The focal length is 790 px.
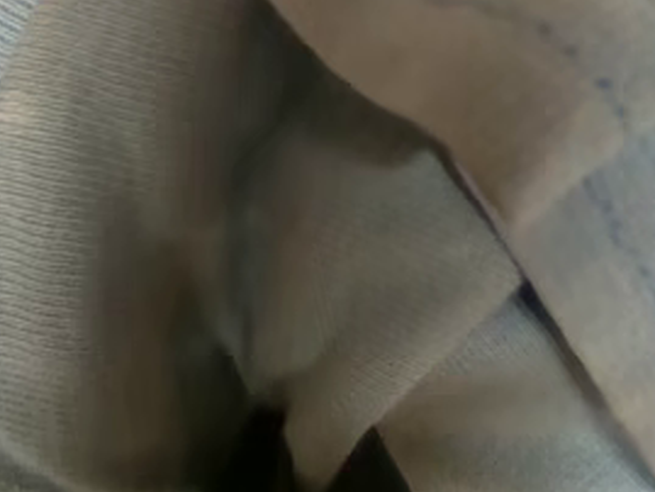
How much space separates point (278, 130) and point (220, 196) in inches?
0.40

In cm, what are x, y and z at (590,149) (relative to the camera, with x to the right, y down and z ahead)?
(2.9, -1.1, 8.8)

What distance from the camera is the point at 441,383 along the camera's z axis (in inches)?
3.81

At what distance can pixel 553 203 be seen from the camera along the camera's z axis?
0.090 metres

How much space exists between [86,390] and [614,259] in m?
0.064

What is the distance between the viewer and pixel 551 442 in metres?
0.098

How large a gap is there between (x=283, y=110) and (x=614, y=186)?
39 millimetres

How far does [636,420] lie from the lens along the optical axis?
97 millimetres

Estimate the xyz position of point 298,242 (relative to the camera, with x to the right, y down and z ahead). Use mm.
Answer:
(-3, -1, 92)

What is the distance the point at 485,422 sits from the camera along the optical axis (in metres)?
0.098

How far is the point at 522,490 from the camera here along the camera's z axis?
0.100m

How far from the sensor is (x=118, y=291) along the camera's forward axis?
9.3 cm

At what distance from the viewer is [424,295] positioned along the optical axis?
0.299ft

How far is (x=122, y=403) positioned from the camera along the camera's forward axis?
0.318 feet

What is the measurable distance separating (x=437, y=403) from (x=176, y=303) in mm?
33

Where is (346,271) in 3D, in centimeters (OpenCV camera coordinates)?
(0.2, 0.3, 9.1)

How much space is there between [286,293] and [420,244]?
0.017 metres
